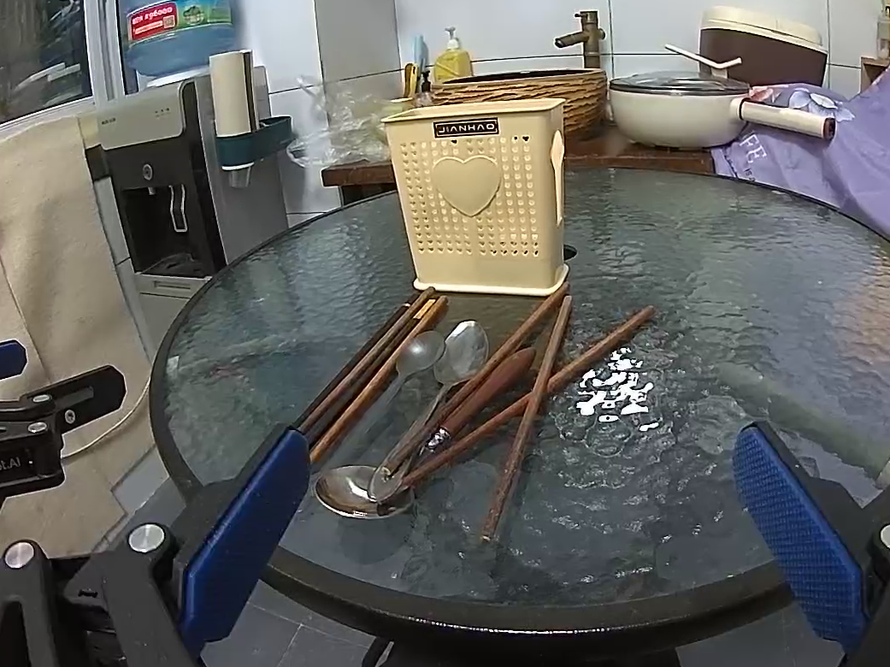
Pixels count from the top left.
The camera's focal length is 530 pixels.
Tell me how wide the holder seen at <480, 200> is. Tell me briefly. Probably around 14 cm.
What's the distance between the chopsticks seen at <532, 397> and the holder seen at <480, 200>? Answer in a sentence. The distance is about 18 cm.
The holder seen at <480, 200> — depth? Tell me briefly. Somewhere near 42 cm.
